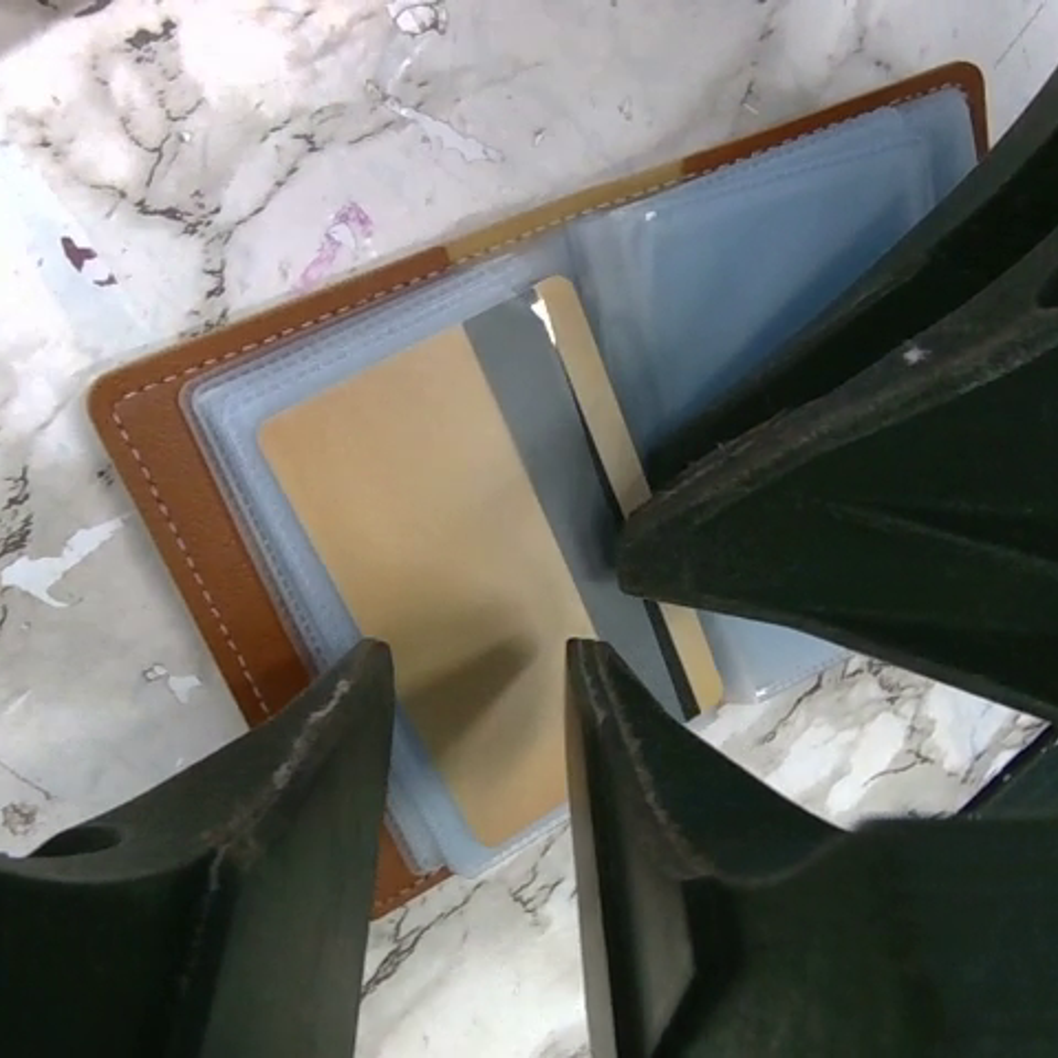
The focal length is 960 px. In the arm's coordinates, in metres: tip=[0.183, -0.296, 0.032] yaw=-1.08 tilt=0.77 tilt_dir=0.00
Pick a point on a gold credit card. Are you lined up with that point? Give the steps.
Gold credit card: pixel (435, 574)
Going straight down, the gripper lands at: (463, 645)
Error right in the picture ≈ -0.005 m
Error up in the picture ≈ 0.013 m
Picture right, in the arm's axes = (cos(yaw), sin(yaw)) = (cos(-1.08), sin(-1.08)) = (0.471, -0.882)
Picture up, in the arm's axes = (-sin(yaw), cos(yaw)) = (0.882, 0.471)
Move = error right × picture right + error up × picture up = -0.005 × (0.471, -0.882) + 0.013 × (0.882, 0.471) = (0.009, 0.011) m
New position = tip + move = (0.183, -0.296) + (0.009, 0.011) = (0.192, -0.285) m
Length of the move = √(0.009² + 0.011²) = 0.014 m
Lined up (within 0.02 m)? 0.014 < 0.02, so yes
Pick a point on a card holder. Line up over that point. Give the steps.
Card holder: pixel (164, 472)
Going straight down, the gripper lands at: (463, 645)
Error right in the picture ≈ -0.044 m
Error up in the picture ≈ 0.030 m
Picture right, in the arm's axes = (cos(yaw), sin(yaw)) = (cos(-1.08), sin(-1.08)) = (0.471, -0.882)
Picture up, in the arm's axes = (-sin(yaw), cos(yaw)) = (0.882, 0.471)
Move = error right × picture right + error up × picture up = -0.044 × (0.471, -0.882) + 0.030 × (0.882, 0.471) = (0.006, 0.053) m
New position = tip + move = (0.183, -0.296) + (0.006, 0.053) = (0.189, -0.243) m
Length of the move = √(0.006² + 0.053²) = 0.053 m
Already lined up (within 0.02 m)? 0.053 ≥ 0.02, so no
